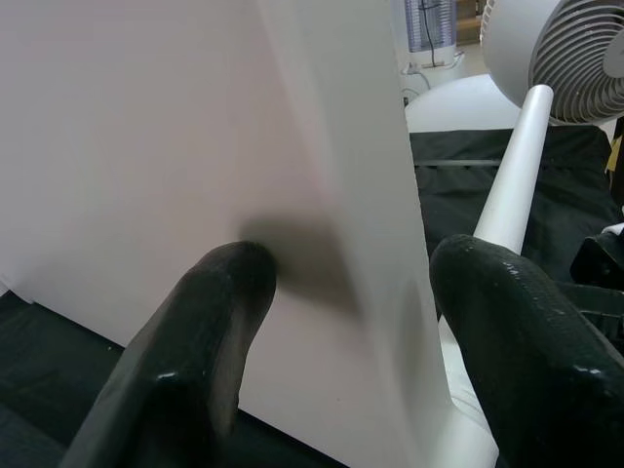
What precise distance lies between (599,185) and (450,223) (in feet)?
0.471

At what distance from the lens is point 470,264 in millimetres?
80

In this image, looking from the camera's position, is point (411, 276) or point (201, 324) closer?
point (201, 324)

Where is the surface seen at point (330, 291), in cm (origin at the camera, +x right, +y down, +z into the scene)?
(0.3, 1.4, 9.5)

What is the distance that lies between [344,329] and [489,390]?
39 millimetres

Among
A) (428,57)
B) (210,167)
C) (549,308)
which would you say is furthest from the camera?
(428,57)

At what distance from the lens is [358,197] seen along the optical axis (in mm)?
80

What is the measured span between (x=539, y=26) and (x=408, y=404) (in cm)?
48.7

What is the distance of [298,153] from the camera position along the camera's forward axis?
75 mm

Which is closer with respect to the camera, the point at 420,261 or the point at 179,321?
the point at 179,321

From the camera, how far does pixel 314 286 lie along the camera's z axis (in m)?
0.098

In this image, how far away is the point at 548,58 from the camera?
1.503 feet

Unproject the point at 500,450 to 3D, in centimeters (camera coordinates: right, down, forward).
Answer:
(3.3, 3.9, 7.1)

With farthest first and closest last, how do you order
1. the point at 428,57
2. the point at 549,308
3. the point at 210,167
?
the point at 428,57, the point at 210,167, the point at 549,308

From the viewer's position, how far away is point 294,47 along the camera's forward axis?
0.207ft

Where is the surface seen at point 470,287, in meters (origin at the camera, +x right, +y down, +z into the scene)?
(0.031, 0.011, 0.079)

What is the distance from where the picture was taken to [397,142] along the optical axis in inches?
3.48

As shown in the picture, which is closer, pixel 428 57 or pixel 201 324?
pixel 201 324

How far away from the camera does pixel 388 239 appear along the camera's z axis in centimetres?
9.2

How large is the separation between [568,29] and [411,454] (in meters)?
0.495

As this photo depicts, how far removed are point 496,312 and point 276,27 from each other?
6.0 cm

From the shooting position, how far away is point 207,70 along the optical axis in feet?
0.239

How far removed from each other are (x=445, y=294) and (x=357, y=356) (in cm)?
3.1
